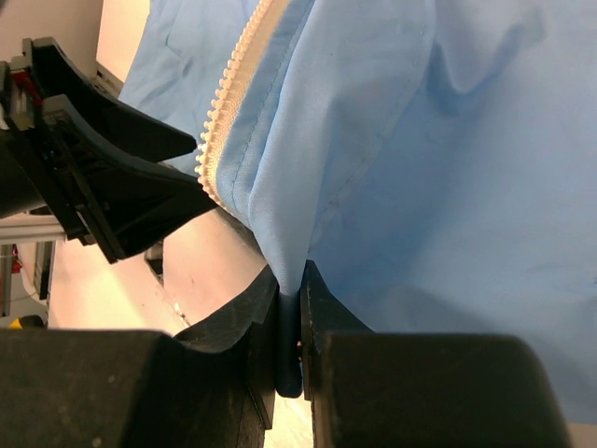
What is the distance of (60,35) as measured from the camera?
58.4 centimetres

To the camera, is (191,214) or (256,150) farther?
(191,214)

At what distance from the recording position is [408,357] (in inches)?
1.32

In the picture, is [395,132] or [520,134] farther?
[395,132]

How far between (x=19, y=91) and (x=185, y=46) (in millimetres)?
213

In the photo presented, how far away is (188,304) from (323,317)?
1.182ft

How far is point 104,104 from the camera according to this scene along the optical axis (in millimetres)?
262

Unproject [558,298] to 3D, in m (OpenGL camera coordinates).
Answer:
(0.117, -0.036, -0.168)

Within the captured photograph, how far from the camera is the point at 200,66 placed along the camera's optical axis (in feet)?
1.18

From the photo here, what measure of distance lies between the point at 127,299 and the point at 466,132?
0.52 metres

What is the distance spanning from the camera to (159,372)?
33 millimetres

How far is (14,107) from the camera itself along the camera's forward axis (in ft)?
0.60

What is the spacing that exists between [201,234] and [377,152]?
238mm

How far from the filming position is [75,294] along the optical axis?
71.2cm

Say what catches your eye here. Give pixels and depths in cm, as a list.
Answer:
- zipper teeth (225,131): 13.8 cm

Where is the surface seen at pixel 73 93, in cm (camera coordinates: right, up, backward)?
(-16.0, 8.7, -24.8)

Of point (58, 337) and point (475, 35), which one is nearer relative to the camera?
point (58, 337)

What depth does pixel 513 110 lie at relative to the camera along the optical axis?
17.5 cm
